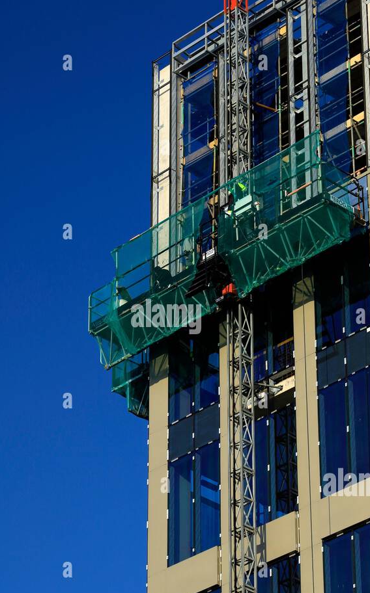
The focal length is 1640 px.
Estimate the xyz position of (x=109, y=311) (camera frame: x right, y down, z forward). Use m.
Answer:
(-2.98, 0.58, 65.11)

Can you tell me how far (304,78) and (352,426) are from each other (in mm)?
15659

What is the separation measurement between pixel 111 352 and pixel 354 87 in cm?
1426

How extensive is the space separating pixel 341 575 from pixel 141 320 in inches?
605

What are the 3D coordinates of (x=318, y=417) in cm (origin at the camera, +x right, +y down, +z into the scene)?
(457, 414, 5605)

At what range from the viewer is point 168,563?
59755 millimetres

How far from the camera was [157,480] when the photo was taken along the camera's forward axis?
61.6 m

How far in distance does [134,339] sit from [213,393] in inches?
199

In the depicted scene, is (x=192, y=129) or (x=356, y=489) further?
(x=192, y=129)

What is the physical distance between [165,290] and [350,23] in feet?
40.5

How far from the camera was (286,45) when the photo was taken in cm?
6558

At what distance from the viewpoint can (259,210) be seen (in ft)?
199

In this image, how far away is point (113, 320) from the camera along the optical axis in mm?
64598

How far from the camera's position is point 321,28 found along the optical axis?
64103 millimetres

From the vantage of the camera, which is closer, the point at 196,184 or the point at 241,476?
the point at 241,476

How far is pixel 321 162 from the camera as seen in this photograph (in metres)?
58.3

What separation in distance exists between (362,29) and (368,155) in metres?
5.43

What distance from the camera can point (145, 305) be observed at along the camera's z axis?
64.0 meters

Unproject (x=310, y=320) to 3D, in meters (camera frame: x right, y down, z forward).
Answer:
(4.44, 0.84, 58.31)

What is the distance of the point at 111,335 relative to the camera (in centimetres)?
6527

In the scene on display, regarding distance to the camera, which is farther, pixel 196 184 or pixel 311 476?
pixel 196 184
